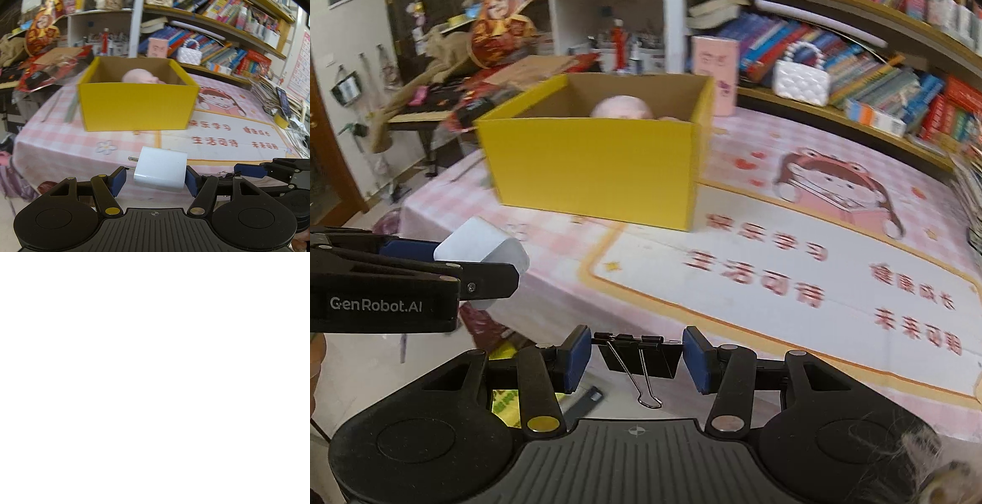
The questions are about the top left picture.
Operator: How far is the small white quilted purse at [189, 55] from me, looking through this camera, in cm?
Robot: It's 65.3 cm away.
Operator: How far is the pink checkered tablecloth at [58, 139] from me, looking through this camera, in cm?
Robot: It's 26.8 cm away.
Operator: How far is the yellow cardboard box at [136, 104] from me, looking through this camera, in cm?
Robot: It's 27.4 cm away.
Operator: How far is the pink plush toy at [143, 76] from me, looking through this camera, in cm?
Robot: It's 32.8 cm away.
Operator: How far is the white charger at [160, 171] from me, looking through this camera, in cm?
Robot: It's 13.2 cm away.
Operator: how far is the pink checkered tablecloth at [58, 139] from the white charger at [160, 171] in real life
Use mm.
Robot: That's roughly 260 mm.
